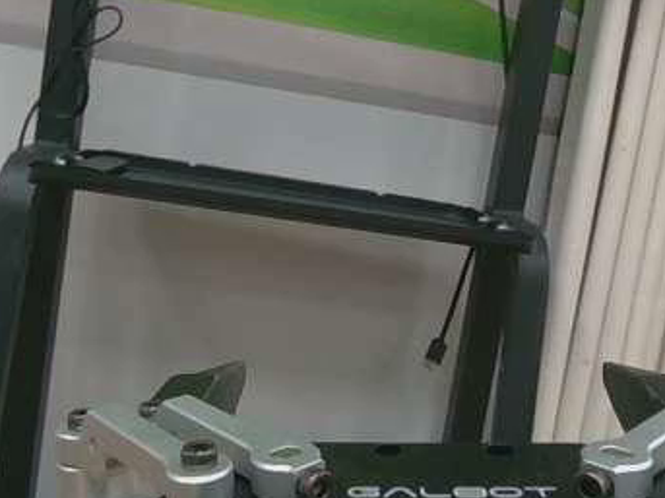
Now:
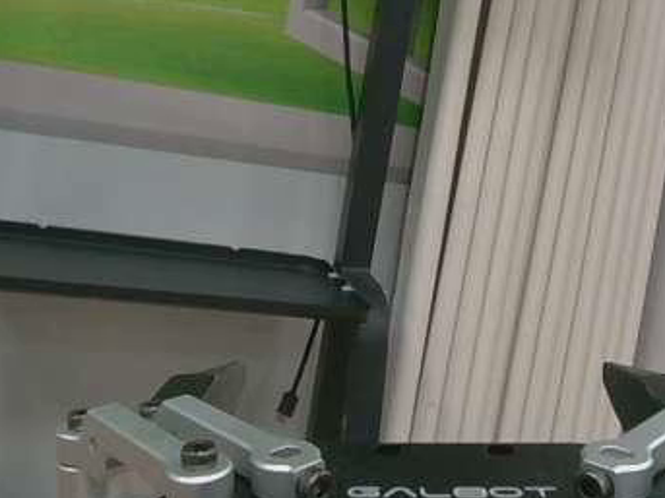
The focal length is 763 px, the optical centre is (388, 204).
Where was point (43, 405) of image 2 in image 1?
[187, 347]
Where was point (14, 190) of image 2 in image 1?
[167, 130]
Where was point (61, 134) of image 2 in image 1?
[212, 75]
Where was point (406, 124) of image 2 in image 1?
[558, 73]
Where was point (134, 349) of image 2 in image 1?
[277, 296]
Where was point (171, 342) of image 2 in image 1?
[313, 290]
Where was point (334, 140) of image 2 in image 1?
[485, 88]
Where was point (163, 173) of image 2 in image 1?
[310, 116]
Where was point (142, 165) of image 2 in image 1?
[289, 108]
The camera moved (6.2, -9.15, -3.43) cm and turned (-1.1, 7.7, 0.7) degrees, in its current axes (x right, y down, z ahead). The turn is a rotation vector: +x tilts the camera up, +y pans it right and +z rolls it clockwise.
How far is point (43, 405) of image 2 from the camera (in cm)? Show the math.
In image 1: (187, 347)
Lens distortion: small
Without the rotation = (187, 347) rotated by (1.1, -7.7, -0.7) degrees = (75, 341)
Shift in y = 341 - 405 = -64 px
Pixels from centre = 341 - 204 = 137 px
Depth = (focal length * move down - pixels from centre * move ahead) / shift = (763 * (-9.15) - 137 * (-3.43)) / (-64) = (-6981.45 - (-469.91)) / (-64) = -6511.54 / (-64) = 101.7 cm
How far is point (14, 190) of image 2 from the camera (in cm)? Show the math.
In image 1: (167, 130)
Lens distortion: small
Without the rotation = (167, 130) rotated by (1.1, -7.7, -0.7) degrees = (49, 115)
Shift in y = 115 - 190 = -75 px
Pixels from centre = 115 - 204 = -89 px
Depth = (focal length * move down - pixels from centre * move ahead) / shift = (763 * (-9.15) - (-89) * (-3.43)) / (-75) = (-6981.45 - 305.27) / (-75) = -7286.72 / (-75) = 97.2 cm
